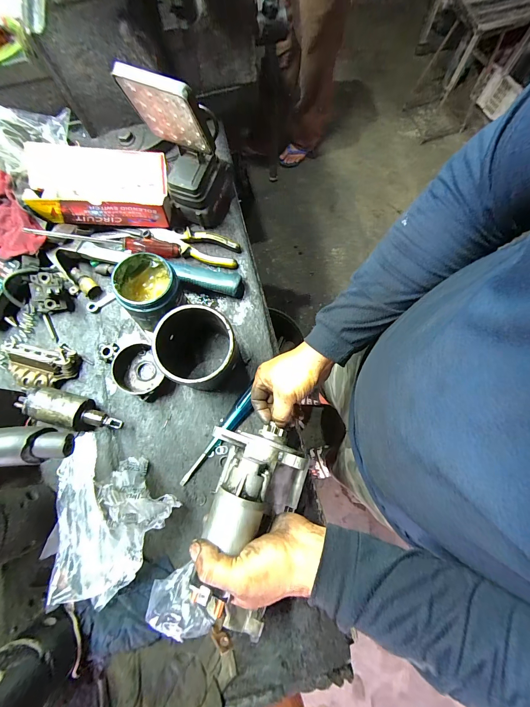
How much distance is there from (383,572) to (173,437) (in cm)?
33.5

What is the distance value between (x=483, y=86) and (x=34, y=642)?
2.38m

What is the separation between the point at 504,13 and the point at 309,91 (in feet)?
2.49

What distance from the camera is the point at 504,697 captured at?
0.662 ft

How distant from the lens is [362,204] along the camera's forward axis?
149.3 cm

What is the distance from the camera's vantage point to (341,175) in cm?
152.1

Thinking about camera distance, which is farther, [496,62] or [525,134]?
[496,62]

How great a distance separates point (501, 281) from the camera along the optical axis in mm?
192

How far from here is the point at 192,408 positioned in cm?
47.9

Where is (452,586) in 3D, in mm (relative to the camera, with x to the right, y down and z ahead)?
(159, 197, 245)

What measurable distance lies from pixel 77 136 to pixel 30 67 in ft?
0.36

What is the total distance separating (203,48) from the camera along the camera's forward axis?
0.48 meters

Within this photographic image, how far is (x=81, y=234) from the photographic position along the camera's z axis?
481 mm

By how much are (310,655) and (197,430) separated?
0.34m

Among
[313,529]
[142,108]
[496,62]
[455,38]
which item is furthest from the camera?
[455,38]

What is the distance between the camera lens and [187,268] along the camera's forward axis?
1.636 ft

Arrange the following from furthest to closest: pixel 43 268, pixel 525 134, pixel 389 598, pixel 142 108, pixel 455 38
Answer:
1. pixel 455 38
2. pixel 43 268
3. pixel 142 108
4. pixel 389 598
5. pixel 525 134

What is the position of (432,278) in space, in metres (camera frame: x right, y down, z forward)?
(0.185, -0.083, 0.318)

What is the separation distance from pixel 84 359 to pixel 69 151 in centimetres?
33.6

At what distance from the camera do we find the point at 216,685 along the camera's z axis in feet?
1.24

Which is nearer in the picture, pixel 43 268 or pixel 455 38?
pixel 43 268

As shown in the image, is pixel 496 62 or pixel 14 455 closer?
pixel 14 455

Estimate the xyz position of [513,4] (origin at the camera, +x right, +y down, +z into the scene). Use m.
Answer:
(0.953, -1.340, 1.107)
